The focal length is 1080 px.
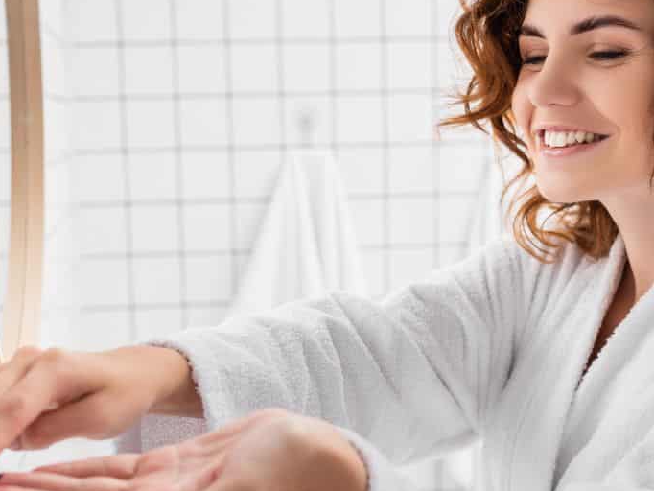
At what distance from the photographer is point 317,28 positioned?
7.32 feet

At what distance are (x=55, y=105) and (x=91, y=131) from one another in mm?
367

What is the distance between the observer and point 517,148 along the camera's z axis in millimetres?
1315

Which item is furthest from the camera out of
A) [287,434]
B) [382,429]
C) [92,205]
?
[92,205]

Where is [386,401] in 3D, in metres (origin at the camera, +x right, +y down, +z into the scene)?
(0.06, 0.16, 1.11)

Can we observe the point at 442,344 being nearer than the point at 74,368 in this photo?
No

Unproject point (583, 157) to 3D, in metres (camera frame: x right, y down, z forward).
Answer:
(0.24, -0.08, 1.03)

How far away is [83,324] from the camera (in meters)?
2.19

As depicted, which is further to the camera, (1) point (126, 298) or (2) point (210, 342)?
(1) point (126, 298)

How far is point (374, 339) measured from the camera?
110 cm

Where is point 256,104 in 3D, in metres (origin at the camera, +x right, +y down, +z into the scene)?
(-0.14, -0.29, 2.22)

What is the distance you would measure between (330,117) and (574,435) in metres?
1.26

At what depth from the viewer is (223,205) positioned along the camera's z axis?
222cm

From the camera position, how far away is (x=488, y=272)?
125 centimetres

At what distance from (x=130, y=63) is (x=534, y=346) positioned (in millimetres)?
1252

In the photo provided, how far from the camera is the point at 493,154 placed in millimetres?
2275

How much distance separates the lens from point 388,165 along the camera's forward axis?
2278mm

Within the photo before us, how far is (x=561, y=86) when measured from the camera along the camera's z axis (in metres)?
1.03

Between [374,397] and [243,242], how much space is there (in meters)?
1.16

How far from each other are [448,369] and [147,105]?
1209mm

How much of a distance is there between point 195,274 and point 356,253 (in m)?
0.34

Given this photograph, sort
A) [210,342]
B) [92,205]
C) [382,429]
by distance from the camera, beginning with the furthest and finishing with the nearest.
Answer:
1. [92,205]
2. [382,429]
3. [210,342]

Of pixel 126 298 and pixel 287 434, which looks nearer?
pixel 287 434
